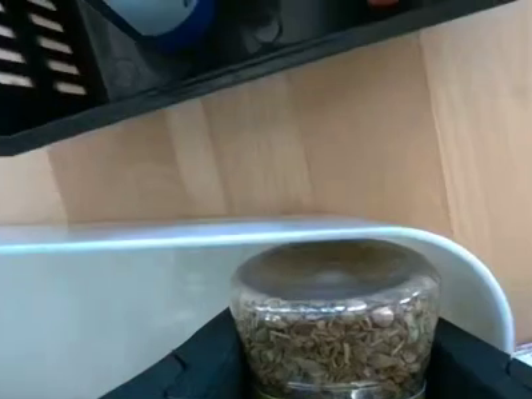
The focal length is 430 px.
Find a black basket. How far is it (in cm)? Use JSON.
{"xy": [51, 75], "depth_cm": 13.2}
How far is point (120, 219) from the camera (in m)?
0.163
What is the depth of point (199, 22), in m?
0.136
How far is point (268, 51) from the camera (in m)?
0.151
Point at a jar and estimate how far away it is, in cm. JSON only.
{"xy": [336, 299], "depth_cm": 7.5}
